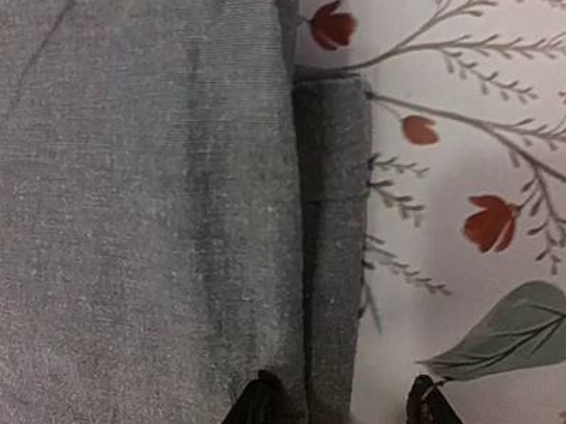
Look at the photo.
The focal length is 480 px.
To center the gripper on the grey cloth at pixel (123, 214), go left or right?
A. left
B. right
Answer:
A
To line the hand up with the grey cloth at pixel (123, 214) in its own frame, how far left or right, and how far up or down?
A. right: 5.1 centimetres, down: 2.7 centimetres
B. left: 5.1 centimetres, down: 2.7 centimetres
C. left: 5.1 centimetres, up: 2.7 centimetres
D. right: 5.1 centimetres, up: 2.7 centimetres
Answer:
C
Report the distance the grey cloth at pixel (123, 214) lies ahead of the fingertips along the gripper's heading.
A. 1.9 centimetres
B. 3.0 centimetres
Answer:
B
